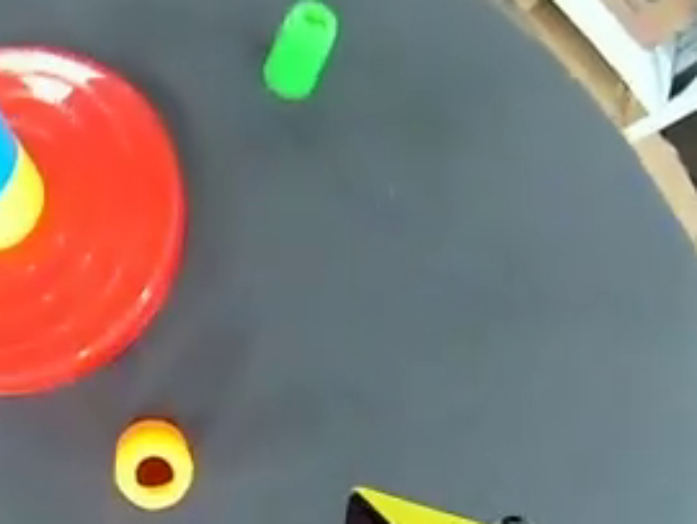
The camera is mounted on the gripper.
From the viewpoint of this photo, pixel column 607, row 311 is 33.4 cm away.
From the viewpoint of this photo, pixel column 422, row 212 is 29.4 cm away.
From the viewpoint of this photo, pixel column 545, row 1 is 144.8 cm away.
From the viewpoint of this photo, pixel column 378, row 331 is 27.0 cm away.
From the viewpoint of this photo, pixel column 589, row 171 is 35.3 cm away.
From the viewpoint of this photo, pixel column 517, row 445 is 28.9 cm away.
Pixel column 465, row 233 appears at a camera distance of 30.1 cm.
